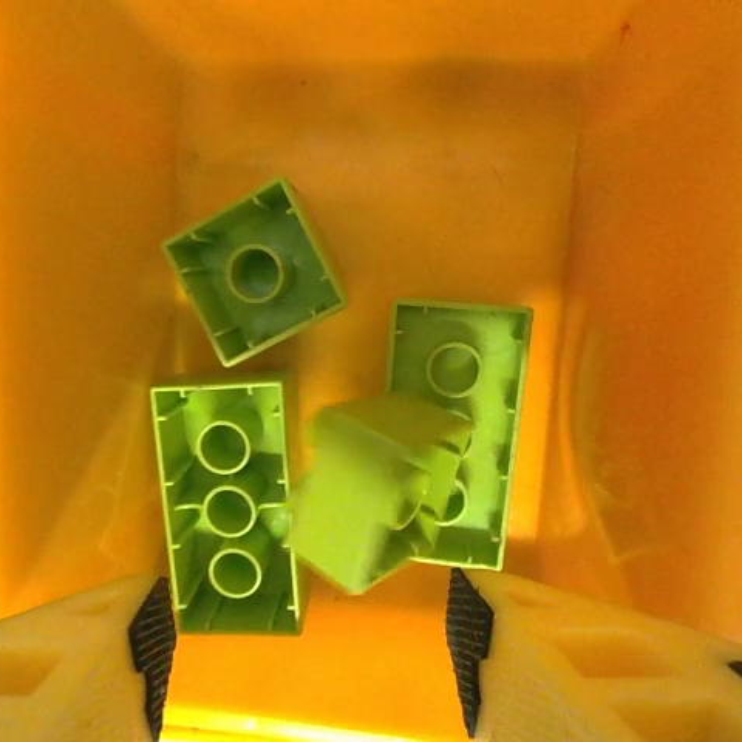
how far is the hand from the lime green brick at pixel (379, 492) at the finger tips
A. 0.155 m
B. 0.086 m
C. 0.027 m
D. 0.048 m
C.
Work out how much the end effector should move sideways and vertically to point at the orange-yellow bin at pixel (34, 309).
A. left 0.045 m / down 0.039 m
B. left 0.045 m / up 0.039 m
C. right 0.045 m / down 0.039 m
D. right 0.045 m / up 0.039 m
B.
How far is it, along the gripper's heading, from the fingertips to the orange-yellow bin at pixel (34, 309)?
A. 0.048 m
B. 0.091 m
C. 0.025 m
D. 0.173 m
C.
